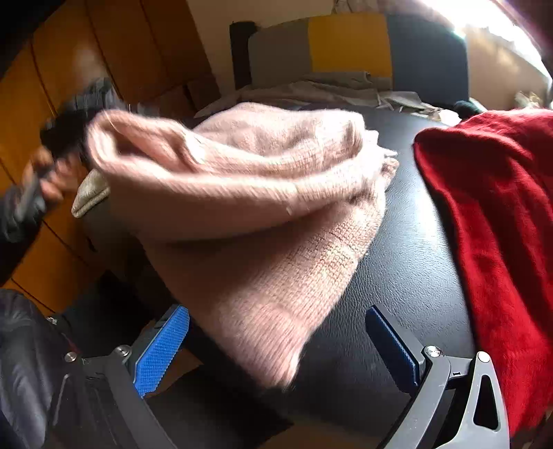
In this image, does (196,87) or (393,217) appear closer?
(393,217)

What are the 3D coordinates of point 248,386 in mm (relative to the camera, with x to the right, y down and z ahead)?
(-21, 114, 135)

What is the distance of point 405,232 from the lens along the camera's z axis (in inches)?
7.32

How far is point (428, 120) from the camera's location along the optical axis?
1.082ft

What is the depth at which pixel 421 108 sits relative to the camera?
20.65 inches

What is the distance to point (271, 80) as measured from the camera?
0.925 m

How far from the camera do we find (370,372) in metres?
0.122

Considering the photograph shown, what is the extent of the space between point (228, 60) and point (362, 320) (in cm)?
165.2

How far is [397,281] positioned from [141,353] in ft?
0.607

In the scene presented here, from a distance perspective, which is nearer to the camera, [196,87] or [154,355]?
[154,355]

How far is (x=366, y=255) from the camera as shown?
182 millimetres

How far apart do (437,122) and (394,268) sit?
0.415 meters

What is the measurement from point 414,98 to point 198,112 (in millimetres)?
951

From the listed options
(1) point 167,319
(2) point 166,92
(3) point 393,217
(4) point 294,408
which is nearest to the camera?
(1) point 167,319

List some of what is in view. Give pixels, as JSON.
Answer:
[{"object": "pink knit sweater", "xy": [249, 207]}, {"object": "red garment", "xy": [491, 221]}]

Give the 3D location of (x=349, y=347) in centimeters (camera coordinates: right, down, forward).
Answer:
(5.6, 8.2, 13.8)

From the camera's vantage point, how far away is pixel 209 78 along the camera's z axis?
1.211 m

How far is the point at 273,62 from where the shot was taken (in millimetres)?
849
